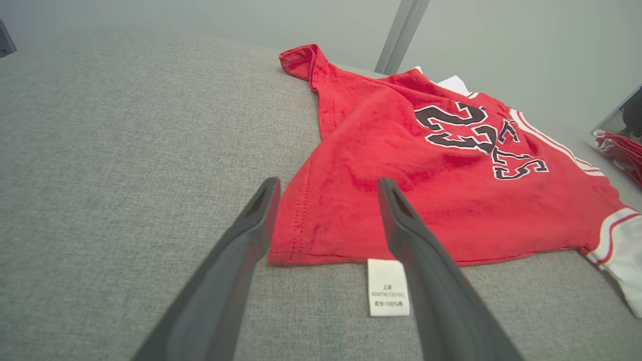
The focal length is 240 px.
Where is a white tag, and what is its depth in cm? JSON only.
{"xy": [386, 275], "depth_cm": 15.3}
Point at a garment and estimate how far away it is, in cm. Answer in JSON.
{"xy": [511, 199], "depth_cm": 22.1}
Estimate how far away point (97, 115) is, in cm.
18.6
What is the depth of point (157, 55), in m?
0.274
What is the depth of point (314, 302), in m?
0.135
